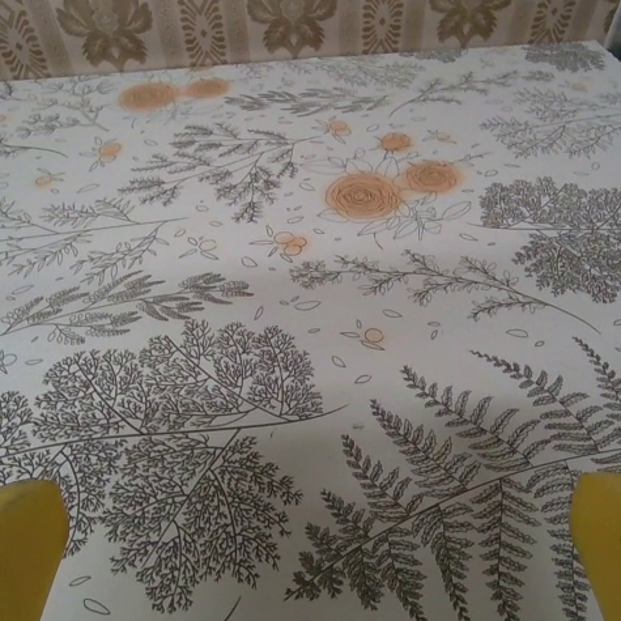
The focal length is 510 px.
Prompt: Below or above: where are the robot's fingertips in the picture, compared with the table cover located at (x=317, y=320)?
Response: below

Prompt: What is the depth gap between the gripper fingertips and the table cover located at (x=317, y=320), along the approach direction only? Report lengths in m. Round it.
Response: 0.12 m

